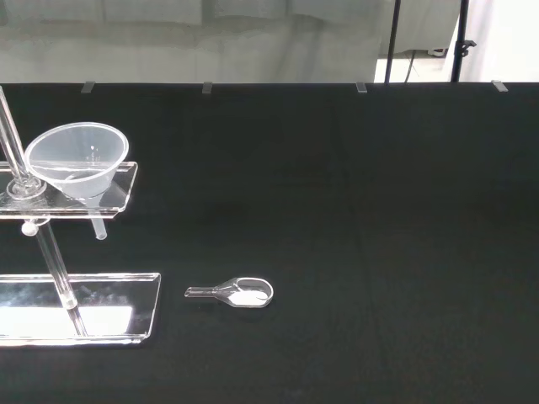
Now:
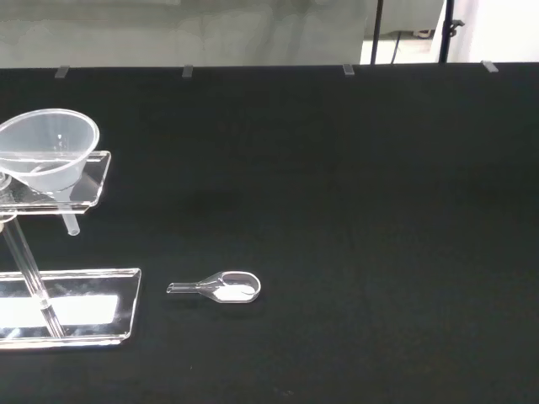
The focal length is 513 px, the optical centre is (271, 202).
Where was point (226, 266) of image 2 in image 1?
[239, 272]
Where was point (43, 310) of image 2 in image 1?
[69, 310]
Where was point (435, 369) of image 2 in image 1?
[439, 374]
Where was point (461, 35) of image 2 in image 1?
[474, 55]
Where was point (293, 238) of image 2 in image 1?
[305, 248]
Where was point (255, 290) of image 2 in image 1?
[268, 296]
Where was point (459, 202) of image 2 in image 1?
[466, 216]
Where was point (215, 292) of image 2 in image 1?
[230, 297]
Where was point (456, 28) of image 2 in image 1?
[468, 48]
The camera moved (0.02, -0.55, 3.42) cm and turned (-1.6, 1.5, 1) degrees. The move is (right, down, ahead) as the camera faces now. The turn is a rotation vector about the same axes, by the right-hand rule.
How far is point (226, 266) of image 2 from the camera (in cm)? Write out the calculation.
Match in image 1: (239, 272)
Lens distortion: small
With the camera's turn undone = (239, 272) rotated by (1.6, -1.5, -1) degrees = (227, 258)
Parallax in y = 258 - 266 = -8 px, too small to triangulate
Estimated depth ≈ 62.3 cm
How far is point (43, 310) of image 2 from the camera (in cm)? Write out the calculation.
Match in image 1: (69, 310)
Lens distortion: small
With the camera's turn undone = (69, 310) rotated by (1.6, -1.5, -1) degrees = (56, 300)
Parallax in x = 56 - 43 = 13 px
Pixels from centre = 56 - 271 = -215 px
Depth = (focal length × move right - pixels from centre × move ahead) / parallax = (513 × 0.02 - (-215) × 3.42) / 13 = (10.26 - (-735.3)) / 13 = 745.56 / 13 = 57.4 cm
